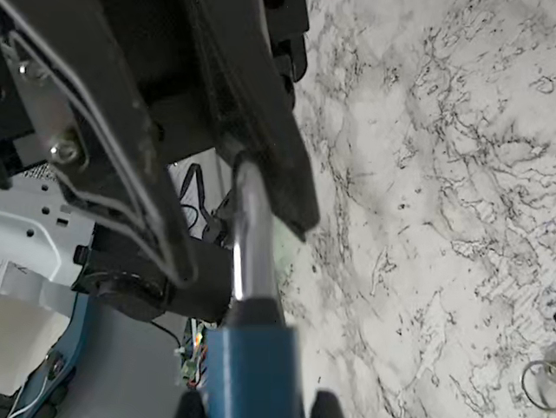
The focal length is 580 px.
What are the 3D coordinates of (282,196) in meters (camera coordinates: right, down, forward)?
(0.001, -0.003, 0.103)

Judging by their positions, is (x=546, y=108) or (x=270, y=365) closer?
(x=270, y=365)

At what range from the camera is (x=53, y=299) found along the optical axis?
35.47 inches

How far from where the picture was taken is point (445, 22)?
410 mm

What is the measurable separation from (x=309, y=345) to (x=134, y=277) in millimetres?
141

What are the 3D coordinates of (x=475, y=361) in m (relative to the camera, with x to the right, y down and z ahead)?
(0.102, 0.070, 0.321)

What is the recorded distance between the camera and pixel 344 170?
1.526 ft

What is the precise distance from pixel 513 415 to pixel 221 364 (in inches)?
10.03

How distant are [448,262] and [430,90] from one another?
0.118 metres

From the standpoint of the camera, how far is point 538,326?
0.296m

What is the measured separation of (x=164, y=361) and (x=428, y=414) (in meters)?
0.361

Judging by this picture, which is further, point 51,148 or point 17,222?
point 17,222

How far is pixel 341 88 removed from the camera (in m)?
0.502

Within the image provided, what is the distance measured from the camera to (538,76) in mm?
330

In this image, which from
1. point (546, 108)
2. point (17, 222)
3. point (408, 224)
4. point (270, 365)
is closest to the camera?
point (270, 365)

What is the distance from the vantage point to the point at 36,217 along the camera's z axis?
42.7 cm

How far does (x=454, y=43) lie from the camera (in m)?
0.395

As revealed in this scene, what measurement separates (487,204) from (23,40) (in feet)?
0.918

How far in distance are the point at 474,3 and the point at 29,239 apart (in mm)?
354

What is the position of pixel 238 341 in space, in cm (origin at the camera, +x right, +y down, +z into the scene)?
(-0.5, 1.5, 8.0)

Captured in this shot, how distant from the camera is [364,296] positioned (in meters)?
0.406

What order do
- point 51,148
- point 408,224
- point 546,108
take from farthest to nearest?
point 408,224 → point 546,108 → point 51,148
